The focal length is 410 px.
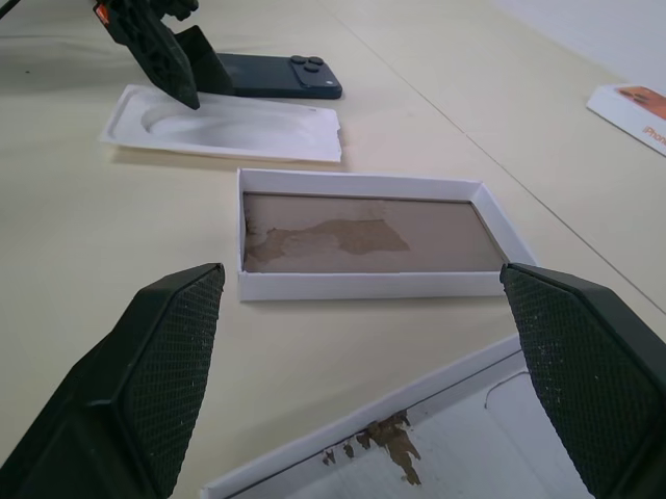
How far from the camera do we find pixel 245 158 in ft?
0.98

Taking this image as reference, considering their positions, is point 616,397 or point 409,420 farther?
point 409,420

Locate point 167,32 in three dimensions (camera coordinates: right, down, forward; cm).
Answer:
(-10.8, -14.5, 27.3)

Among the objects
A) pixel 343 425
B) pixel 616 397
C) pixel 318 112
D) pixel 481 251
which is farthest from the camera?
pixel 318 112

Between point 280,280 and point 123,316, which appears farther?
point 280,280

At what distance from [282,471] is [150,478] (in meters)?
0.11

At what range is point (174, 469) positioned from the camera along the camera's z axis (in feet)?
0.23

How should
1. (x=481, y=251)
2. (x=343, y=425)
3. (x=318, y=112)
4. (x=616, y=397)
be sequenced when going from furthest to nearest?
(x=318, y=112), (x=481, y=251), (x=343, y=425), (x=616, y=397)

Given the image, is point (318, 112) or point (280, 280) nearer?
point (280, 280)

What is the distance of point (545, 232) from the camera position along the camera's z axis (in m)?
0.30

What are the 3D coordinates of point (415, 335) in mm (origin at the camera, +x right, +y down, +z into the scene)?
(46, 46, 215)

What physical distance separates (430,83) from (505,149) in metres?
0.13

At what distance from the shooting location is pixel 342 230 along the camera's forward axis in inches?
10.43

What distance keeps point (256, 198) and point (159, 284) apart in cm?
19.9

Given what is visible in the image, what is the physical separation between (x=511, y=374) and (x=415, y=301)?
0.06 m

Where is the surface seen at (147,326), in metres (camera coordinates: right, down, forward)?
(-0.029, 0.013, 0.065)

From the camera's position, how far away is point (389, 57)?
1.640 ft

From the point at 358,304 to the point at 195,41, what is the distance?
0.25 meters

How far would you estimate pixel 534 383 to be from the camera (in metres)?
0.09

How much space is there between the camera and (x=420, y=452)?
0.559ft

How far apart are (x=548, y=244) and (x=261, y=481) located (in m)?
0.25

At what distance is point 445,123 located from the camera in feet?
1.31

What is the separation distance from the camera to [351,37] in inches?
20.70
